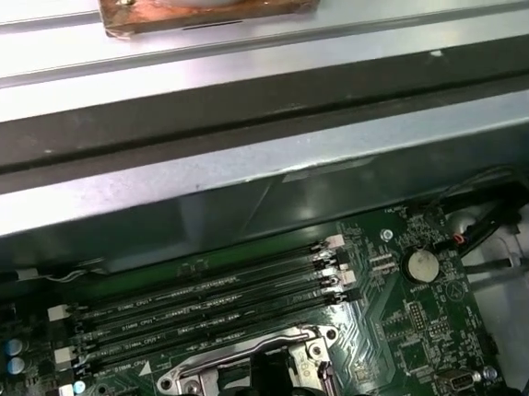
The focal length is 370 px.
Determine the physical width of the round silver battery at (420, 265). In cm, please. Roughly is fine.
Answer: That'd be about 2 centimetres.
